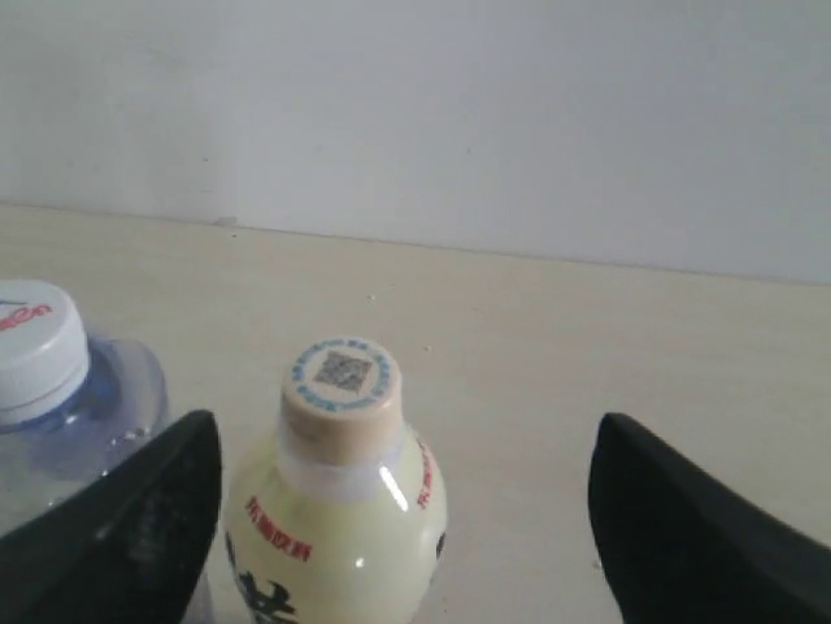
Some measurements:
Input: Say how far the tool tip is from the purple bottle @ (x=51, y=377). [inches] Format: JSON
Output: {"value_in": 3.3}
